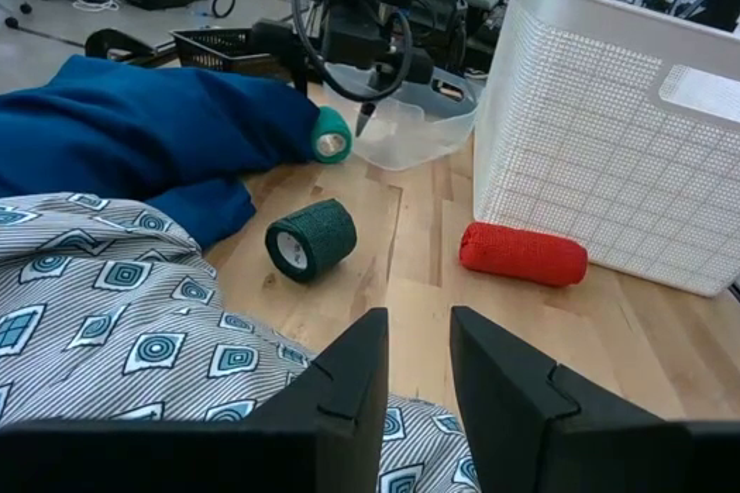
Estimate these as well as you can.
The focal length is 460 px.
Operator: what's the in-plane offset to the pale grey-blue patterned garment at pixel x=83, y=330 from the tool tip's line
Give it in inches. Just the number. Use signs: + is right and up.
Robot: -4.6, -1.1
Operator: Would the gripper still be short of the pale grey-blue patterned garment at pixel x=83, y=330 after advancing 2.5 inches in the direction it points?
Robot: No.
